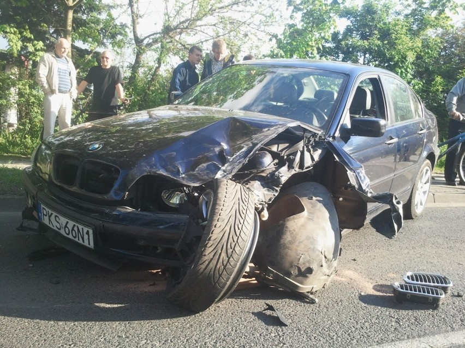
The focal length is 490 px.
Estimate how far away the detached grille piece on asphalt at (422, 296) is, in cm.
348.8
